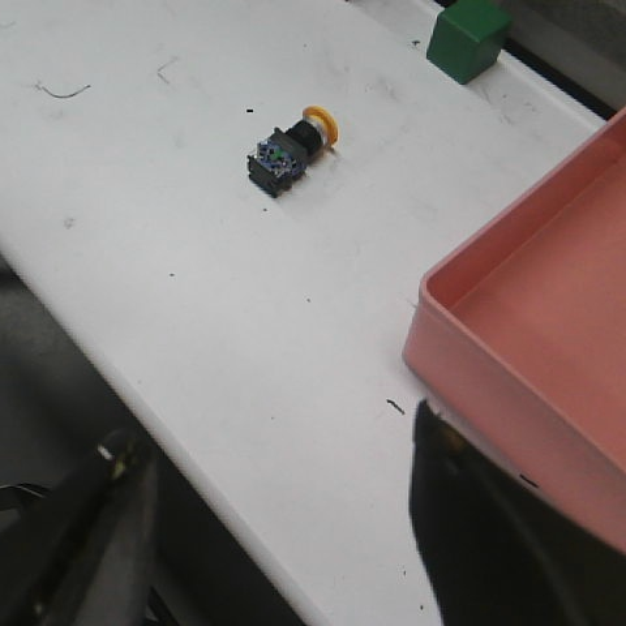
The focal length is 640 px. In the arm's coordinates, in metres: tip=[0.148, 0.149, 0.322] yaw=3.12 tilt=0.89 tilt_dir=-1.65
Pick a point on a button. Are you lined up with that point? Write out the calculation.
Button: pixel (291, 145)
Spot straight below the gripper: (255, 619)
Gap right in the image ≈ 0.032 m
Gap up in the image ≈ 0.340 m
Image right, in the arm's axes = (cos(yaw), sin(yaw)) = (cos(3.12), sin(3.12)) = (-1.000, 0.022)
Image up, in the arm's axes = (-sin(yaw), cos(yaw)) = (-0.022, -1.000)
Move = gap right * image right + gap up * image up = 0.032 * (-1.000, 0.022) + 0.340 * (-0.022, -1.000) = (-0.039, -0.339) m
Goal = tip + move = (0.148, 0.149) + (-0.039, -0.339) = (0.109, -0.190) m
Distance to move = sqrt((-0.039)^2 + (-0.339)^2) = 0.341 m
Lined up (within 0.02 m)? 0.341 >= 0.02, so no
